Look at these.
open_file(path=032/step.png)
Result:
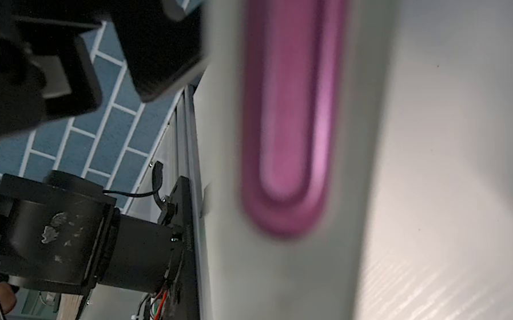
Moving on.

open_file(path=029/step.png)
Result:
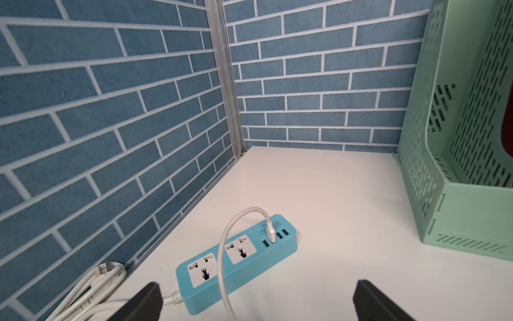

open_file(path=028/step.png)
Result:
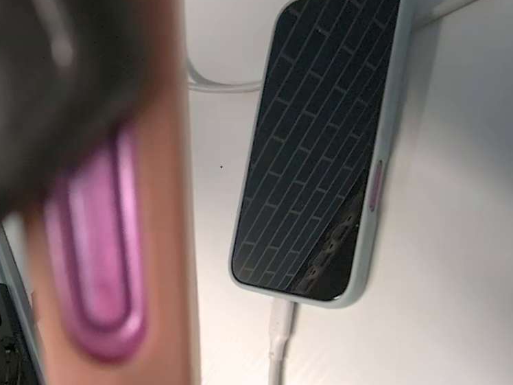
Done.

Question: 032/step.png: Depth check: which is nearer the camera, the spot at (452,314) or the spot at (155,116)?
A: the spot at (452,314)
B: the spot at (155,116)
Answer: A

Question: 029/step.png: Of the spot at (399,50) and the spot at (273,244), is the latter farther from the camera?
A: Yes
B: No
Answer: B

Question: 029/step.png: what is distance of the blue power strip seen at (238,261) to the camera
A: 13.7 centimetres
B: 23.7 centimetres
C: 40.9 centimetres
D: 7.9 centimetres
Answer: B

